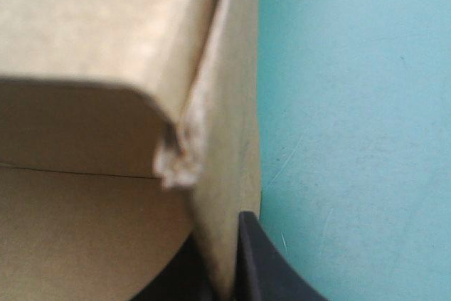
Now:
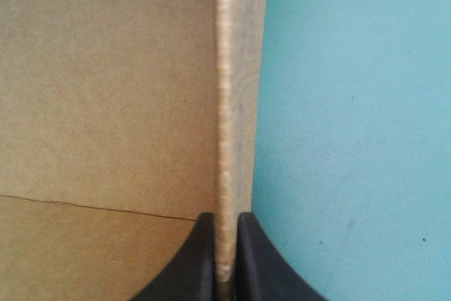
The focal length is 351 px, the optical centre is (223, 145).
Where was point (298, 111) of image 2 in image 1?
[321, 82]
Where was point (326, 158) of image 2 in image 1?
[386, 148]
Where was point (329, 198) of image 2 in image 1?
[408, 219]
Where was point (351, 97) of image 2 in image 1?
[405, 45]
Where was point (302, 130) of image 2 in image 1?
[334, 110]
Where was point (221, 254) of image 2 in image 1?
moved
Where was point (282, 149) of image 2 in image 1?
[305, 145]
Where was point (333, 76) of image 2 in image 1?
[368, 21]
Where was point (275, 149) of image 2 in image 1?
[294, 148]
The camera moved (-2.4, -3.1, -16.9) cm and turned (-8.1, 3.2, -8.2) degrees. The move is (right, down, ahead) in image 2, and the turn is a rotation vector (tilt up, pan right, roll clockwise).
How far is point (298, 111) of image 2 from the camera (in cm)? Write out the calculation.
In image 1: (321, 82)
Lens distortion: small
With the camera's turn undone = (321, 82) rotated by (8.1, -3.2, 8.2) degrees = (315, 44)
Disparity in y = 44 − 111 = -67 px
Pixels from centre = 44 − 145 = -101 px
Depth = (focal length × move down − pixels from centre × move ahead) / disparity = (351 × (-3.1) − (-101) × (-16.9)) / (-67) = (-1088.1 − 1706.9) / (-67) = -2795 / (-67) = 41.7 cm
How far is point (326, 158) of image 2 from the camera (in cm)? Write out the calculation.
In image 1: (386, 148)
Lens distortion: small
With the camera's turn undone = (386, 148) rotated by (8.1, -3.2, 8.2) degrees = (365, 120)
Disparity in x = 365 − 326 = 39 px
Pixels from centre = 365 − 223 = 142 px
Depth = (focal length × move right − pixels from centre × move ahead) / disparity = (351 × (-2.4) − 142 × (-16.9)) / 39 = (-842.4 − (-2399.8)) / 39 = 1557.4 / 39 = 39.9 cm
